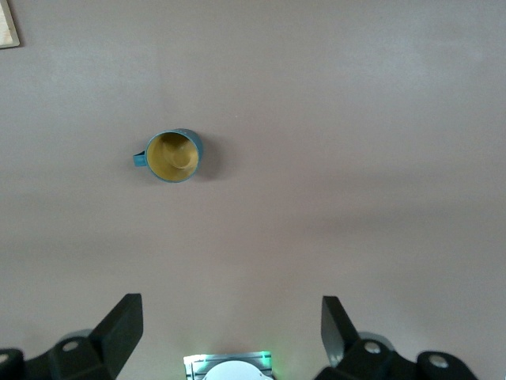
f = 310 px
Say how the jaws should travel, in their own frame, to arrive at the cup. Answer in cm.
Shift 13.7 cm left, 8.1 cm up and 41.3 cm forward.
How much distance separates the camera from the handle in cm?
48.3 cm.
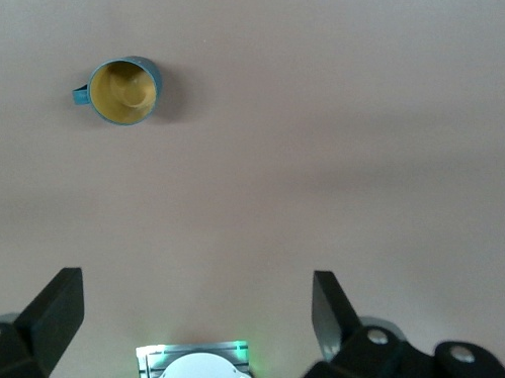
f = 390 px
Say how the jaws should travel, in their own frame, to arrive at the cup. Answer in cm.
Shift 13.7 cm left, 8.0 cm up and 41.3 cm forward.
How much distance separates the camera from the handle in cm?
48.4 cm.
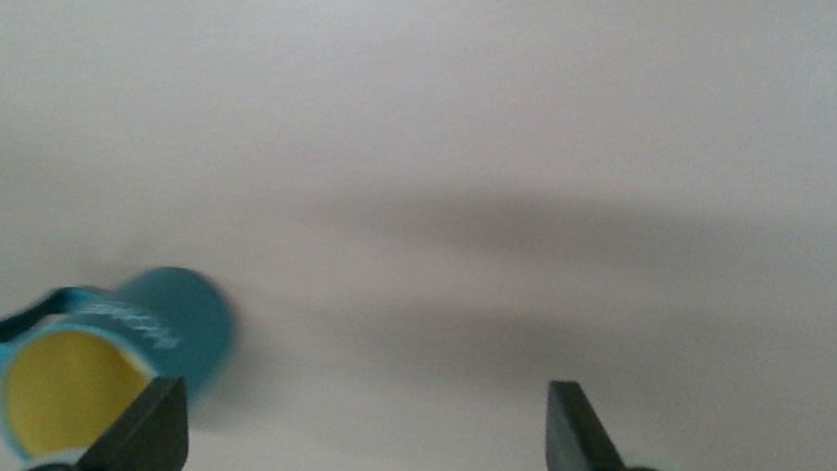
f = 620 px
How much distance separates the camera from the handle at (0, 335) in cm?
31.3 cm.
